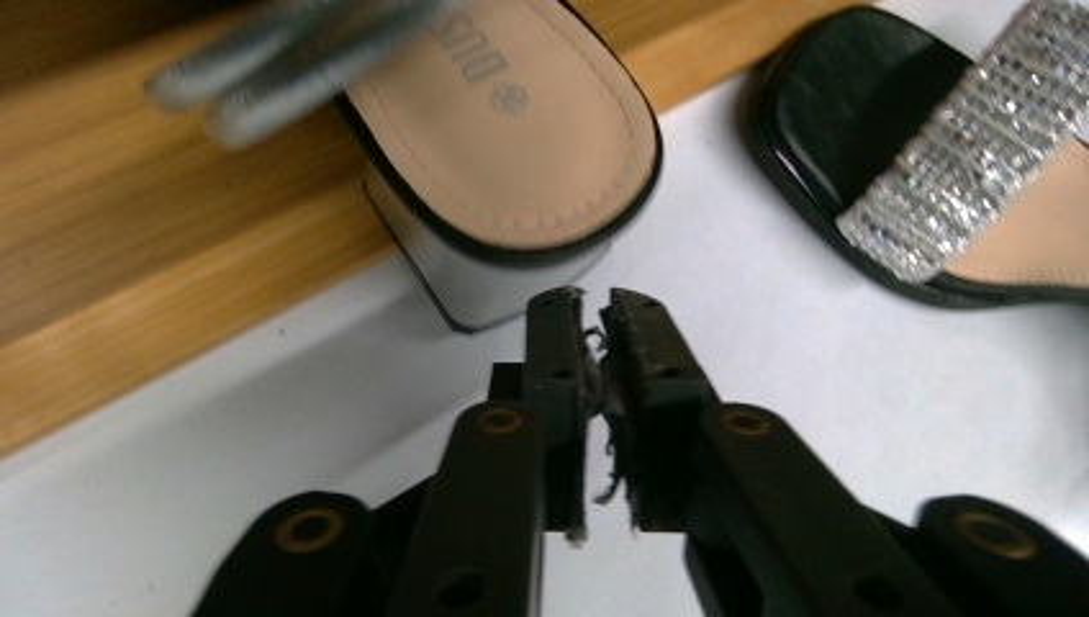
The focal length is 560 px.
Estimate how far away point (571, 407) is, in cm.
8.0
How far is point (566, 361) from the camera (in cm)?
8.5
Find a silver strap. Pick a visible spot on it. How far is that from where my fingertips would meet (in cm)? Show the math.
Where the fingertips would meet: at (592, 345), depth ≈ 11.4 cm
Silver strap: at (1010, 114), depth ≈ 15.0 cm
Forward = object depth - fingertip depth = 15.0 - 11.4 = 3.6 cm
Right of the fingertips ≈ 11.7 cm
Down from the fingertips ≈ -6.0 cm
Distance = √(forward² + right² + down²) = √(3.6² + 11.7² + (-6.0)²) = 13.6 cm
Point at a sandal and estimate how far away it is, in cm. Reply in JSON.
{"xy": [951, 212], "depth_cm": 15.3}
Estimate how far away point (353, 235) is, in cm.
14.4
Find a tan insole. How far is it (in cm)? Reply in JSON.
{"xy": [504, 111], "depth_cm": 10.1}
